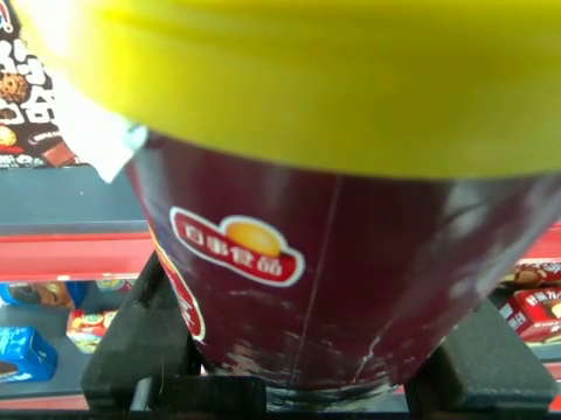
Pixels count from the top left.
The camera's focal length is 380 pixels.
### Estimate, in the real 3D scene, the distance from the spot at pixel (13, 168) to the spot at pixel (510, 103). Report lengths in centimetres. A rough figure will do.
As the crow flies, the spot at pixel (13, 168) to the spot at pixel (510, 103) is 39 centimeters.

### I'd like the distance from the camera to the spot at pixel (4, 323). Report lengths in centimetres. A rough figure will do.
The depth at the spot at pixel (4, 323) is 65 centimeters.

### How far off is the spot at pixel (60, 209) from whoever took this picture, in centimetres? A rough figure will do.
The distance from the camera to the spot at pixel (60, 209) is 31 centimeters.

